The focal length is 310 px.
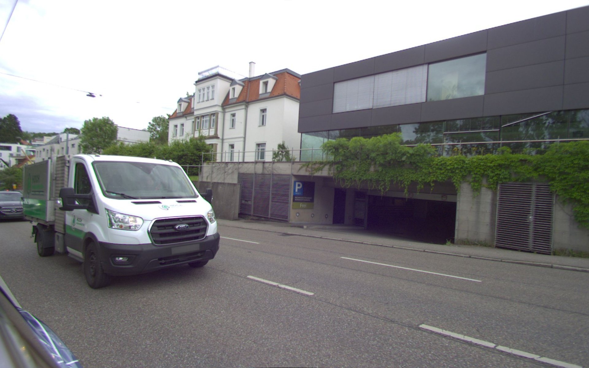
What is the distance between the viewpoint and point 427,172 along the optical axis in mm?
11873

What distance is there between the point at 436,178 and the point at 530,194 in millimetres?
3550

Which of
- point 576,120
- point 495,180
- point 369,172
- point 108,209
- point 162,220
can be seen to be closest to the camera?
point 108,209

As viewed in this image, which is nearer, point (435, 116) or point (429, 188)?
point (429, 188)

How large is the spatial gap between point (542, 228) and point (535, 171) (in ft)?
5.74

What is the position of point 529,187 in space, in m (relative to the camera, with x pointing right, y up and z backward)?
(7.65, -0.15, -9.78)

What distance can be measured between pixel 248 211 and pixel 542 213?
45.2 ft

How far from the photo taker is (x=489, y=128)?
48.8ft

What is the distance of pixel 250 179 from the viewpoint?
18.6 metres

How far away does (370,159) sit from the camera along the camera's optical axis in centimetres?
1316

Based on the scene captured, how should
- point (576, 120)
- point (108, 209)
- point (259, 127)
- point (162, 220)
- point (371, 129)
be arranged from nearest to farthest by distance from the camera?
point (108, 209)
point (162, 220)
point (576, 120)
point (371, 129)
point (259, 127)

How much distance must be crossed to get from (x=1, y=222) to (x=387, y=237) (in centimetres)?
1906

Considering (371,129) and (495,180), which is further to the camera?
(371,129)

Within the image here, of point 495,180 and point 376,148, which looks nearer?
point 495,180

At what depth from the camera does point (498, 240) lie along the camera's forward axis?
400 inches

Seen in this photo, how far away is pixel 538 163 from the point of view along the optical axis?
31.4 ft

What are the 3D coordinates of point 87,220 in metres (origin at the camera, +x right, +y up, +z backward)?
(-3.53, -0.65, -5.34)

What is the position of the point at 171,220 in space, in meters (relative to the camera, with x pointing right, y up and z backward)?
(-2.36, -0.72, -6.13)

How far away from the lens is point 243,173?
19230 millimetres

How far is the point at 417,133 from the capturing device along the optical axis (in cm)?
1910

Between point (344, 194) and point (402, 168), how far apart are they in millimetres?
7105

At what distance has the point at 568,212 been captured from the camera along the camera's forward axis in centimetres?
909

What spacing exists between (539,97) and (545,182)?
6387mm
